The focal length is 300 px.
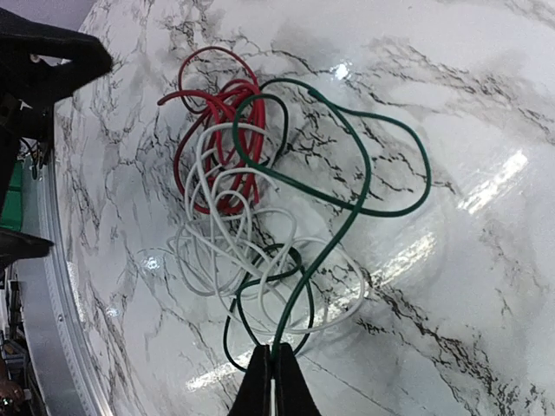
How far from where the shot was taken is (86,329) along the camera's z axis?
0.27 metres

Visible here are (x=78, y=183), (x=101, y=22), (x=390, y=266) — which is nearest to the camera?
(x=390, y=266)

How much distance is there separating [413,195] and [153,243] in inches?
6.68

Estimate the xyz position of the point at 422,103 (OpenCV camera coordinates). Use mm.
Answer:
(63, -43, 109)

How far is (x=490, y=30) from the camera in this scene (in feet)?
0.30

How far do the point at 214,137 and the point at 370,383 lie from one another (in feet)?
0.49

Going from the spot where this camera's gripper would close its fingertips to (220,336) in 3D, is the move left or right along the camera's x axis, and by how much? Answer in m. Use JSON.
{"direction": "left", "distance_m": 0.029}

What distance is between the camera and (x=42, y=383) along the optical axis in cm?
46.4

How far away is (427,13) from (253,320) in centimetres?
17.5

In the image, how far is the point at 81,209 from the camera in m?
0.29

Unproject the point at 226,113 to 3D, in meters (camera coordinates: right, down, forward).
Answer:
(-0.022, -0.047, 0.145)

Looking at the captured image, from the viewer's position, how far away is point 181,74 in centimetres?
20.0

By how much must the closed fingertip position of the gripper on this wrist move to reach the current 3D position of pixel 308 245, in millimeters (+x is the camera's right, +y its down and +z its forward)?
(16, -34, 40)

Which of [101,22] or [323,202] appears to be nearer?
[323,202]

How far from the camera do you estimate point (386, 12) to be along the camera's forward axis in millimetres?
119

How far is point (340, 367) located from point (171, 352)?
0.12 metres

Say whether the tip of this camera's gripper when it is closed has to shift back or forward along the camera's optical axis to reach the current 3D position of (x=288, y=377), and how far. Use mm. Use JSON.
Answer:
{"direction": "back", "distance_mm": 22}

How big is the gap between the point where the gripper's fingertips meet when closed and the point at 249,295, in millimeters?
57

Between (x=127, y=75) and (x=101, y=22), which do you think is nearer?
(x=127, y=75)

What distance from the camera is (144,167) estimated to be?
219mm

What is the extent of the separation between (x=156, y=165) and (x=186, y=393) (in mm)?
165

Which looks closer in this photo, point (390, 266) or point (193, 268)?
point (390, 266)

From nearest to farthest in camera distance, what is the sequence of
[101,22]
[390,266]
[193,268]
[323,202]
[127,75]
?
[390,266] → [323,202] → [193,268] → [127,75] → [101,22]

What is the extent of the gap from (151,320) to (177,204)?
0.09 m

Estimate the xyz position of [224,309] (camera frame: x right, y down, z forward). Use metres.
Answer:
(-0.026, 0.058, 0.158)

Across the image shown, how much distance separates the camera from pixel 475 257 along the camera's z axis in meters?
0.09

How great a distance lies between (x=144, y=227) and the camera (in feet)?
0.69
